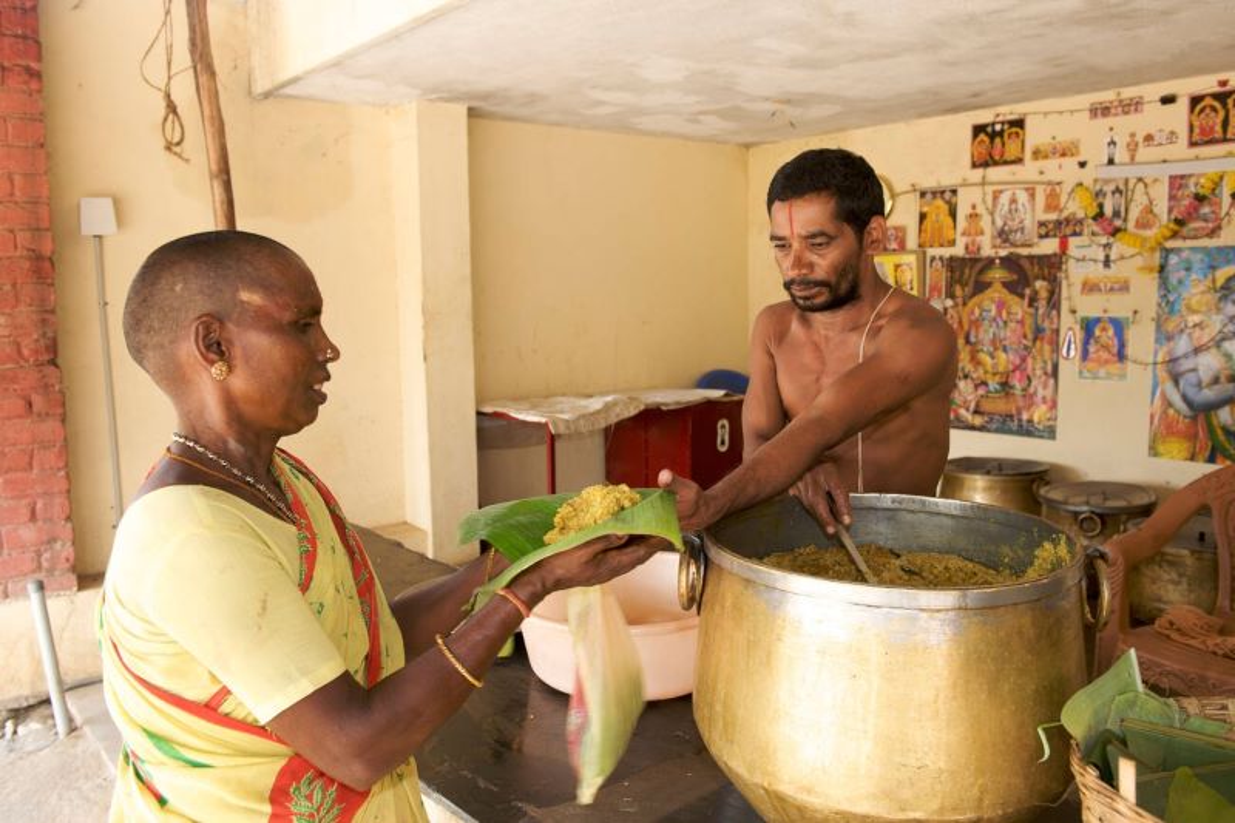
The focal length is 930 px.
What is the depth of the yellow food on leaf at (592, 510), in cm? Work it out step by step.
Edge pixels: (543, 539), (639, 494)
Actual size ≈ 15.0 cm
Size in the image = √((639 − 543)² + (539 − 494)²) = 106 px
Distance = focal length × actual size ÷ size in the image = 930 × 15.0 ÷ 106 = 131.6 cm
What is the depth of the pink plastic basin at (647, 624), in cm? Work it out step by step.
Edge pixels: (520, 628), (697, 628)
Actual size ≈ 33.2 cm
Size in the image = 697 − 520 = 177 px
Distance = focal length × actual size ÷ size in the image = 930 × 33.2 ÷ 177 = 174.4 cm
